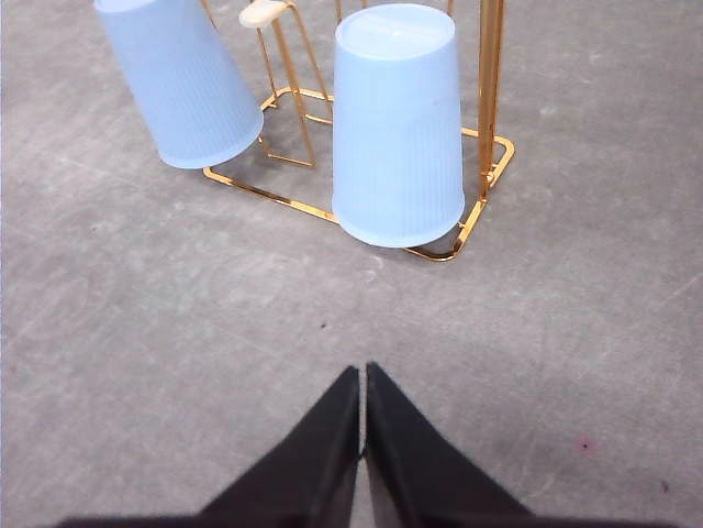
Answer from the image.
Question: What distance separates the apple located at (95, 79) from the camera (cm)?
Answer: Apple not found

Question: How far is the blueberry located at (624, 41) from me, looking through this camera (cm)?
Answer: Not in view

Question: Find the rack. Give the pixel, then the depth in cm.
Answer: (475, 208), 34.6 cm

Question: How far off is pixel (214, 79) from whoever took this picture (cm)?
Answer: 32.3 cm

